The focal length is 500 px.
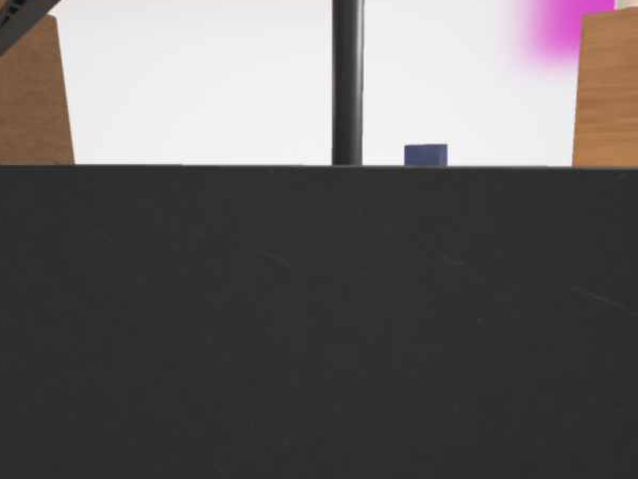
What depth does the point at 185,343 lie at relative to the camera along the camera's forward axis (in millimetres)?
385

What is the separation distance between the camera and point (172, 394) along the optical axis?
0.406m

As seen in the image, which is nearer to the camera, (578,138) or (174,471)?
(174,471)

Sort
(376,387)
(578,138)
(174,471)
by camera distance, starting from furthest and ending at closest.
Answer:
(578,138) > (174,471) > (376,387)

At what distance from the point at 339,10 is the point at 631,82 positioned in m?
0.474

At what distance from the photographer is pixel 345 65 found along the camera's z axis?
29.79 inches

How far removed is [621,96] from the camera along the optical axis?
802mm

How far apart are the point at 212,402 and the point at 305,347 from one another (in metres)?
0.110

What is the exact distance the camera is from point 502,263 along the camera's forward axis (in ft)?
0.782

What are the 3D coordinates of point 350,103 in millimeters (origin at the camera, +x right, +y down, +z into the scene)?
(48, -206, 765)

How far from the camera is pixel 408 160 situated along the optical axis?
7.295 ft

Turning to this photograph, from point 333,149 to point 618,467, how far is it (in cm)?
62.3

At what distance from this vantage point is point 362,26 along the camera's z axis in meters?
0.758

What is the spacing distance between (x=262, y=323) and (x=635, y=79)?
0.766 m

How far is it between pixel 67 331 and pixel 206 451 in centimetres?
19.2

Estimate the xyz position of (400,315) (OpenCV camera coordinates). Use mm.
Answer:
(45, 42, 275)

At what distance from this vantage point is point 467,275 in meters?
0.249

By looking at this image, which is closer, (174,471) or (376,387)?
(376,387)

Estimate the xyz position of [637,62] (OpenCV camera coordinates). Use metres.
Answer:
(0.498, -0.277, 0.783)

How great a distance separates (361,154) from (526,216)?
0.573m

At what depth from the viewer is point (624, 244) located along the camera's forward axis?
8.21 inches

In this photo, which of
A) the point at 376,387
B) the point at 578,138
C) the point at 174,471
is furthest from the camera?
the point at 578,138
